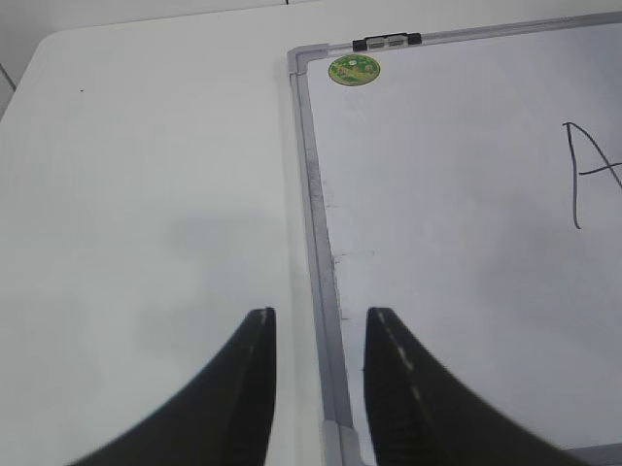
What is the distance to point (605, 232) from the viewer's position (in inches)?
14.31

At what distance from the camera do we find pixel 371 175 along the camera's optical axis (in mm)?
420

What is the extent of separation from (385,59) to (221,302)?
32.9 cm

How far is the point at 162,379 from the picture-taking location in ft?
1.045

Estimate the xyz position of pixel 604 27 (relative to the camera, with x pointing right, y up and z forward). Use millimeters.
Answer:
(324, 210, 534)

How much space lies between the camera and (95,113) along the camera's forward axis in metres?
0.508

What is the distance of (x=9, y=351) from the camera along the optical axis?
339 millimetres

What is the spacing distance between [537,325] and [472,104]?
0.235 meters

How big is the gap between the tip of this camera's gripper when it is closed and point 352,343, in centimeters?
21.2

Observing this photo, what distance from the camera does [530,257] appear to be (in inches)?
13.98

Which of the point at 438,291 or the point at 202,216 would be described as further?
the point at 202,216

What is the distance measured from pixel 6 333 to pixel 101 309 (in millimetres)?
68

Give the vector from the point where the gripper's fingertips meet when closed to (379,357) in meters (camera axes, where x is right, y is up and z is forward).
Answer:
(0.012, 0.003, -0.022)

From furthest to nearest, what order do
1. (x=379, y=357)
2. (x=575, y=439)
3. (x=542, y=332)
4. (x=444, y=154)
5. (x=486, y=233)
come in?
1. (x=444, y=154)
2. (x=486, y=233)
3. (x=542, y=332)
4. (x=575, y=439)
5. (x=379, y=357)

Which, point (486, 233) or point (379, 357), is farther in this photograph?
point (486, 233)

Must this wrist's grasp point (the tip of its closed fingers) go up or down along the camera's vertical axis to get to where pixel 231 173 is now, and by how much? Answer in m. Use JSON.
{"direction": "up", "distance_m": 0.072}

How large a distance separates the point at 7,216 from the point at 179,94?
0.669ft

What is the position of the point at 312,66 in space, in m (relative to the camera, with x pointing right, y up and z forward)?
(0.001, 0.167, 0.530)

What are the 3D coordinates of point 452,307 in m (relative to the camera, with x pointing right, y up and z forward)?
(0.099, -0.063, 0.335)

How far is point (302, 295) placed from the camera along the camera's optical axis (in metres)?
0.350

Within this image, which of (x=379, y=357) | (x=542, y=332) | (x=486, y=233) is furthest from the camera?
(x=486, y=233)

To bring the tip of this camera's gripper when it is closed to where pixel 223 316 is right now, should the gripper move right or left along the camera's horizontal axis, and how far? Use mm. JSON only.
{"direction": "left", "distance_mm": 66}

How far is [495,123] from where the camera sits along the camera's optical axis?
448 millimetres

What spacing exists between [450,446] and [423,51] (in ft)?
1.718

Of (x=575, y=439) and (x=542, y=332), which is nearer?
(x=575, y=439)

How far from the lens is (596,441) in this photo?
0.275 metres

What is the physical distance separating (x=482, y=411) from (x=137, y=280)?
33.6cm
